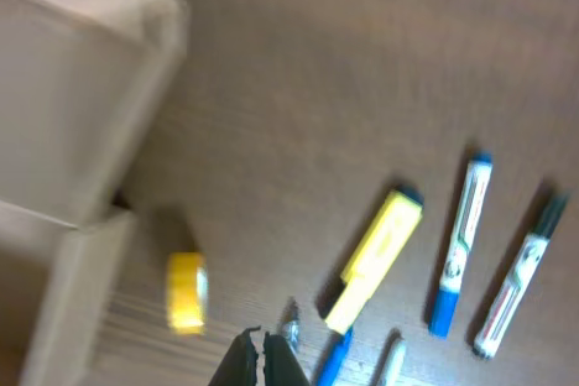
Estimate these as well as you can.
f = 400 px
Prompt: Which side of the frame should the arm head for if it wants to avoid the yellow tape roll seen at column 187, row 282: left or right?
Response: right

Prompt: Which direction, left or right, would you tug the yellow tape roll to get it farther from the middle of the image?
Response: left

